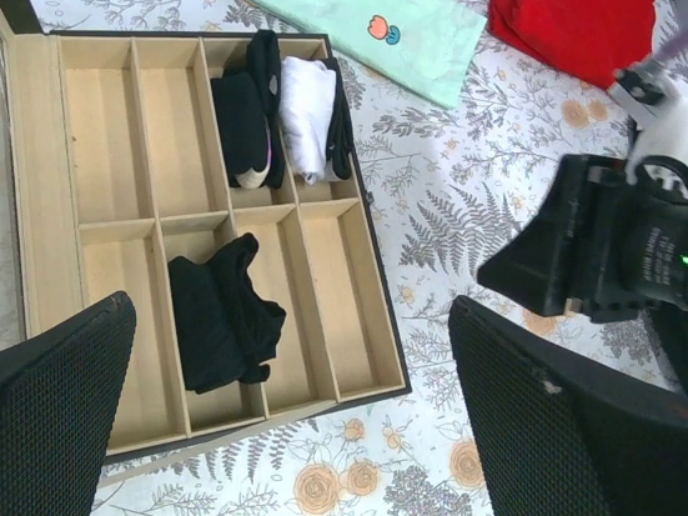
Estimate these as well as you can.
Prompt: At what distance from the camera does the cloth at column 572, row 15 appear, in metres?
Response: 0.666 metres

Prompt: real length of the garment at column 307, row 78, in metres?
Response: 0.098 metres

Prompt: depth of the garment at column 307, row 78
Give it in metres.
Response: 0.452 metres

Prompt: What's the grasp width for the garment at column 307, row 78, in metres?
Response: 0.043 metres

